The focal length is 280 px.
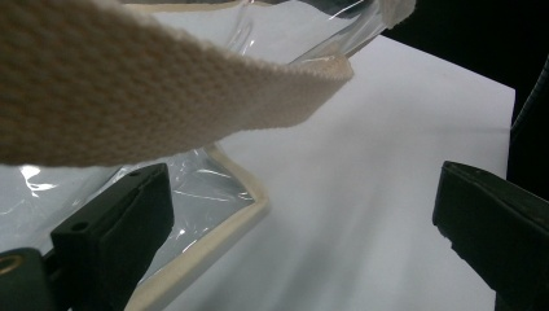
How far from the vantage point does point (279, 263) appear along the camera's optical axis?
6.48 inches

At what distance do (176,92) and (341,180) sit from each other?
20.3 cm

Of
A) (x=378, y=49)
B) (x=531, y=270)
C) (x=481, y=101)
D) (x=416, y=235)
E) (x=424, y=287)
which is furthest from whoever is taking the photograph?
(x=378, y=49)

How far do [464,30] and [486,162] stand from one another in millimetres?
501

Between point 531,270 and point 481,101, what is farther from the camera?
point 481,101

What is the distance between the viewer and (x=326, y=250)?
7.00 inches

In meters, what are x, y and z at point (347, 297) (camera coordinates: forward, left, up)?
(0.158, -0.041, -0.080)

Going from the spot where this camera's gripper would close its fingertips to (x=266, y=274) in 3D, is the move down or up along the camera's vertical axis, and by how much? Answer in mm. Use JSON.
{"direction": "down", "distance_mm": 59}

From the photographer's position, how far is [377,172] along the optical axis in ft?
0.807

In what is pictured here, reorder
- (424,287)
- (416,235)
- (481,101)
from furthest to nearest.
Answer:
(481,101) → (416,235) → (424,287)

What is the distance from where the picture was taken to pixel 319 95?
82 mm

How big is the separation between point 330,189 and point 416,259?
7.4cm

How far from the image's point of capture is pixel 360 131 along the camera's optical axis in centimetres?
28.9

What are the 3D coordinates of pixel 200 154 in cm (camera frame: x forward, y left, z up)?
(20.1, 5.3, 0.1)

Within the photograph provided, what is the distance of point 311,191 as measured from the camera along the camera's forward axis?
0.701 ft

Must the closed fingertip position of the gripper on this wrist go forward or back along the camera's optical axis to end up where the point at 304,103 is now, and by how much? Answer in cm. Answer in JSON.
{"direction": "back", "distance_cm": 3.2}

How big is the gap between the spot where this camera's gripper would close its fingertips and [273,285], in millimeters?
76

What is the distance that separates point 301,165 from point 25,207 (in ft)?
0.593

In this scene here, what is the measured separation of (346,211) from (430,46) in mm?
666

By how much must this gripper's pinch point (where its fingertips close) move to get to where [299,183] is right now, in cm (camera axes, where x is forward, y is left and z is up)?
(10.4, -1.0, -1.4)

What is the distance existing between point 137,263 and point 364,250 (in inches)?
5.92

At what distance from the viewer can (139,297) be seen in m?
0.126

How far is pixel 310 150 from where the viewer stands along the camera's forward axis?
249 millimetres

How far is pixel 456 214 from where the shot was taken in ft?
0.253

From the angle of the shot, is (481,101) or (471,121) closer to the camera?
(471,121)

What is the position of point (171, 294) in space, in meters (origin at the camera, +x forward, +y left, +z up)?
(0.136, 0.050, -0.068)

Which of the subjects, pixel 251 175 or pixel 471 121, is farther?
pixel 471 121
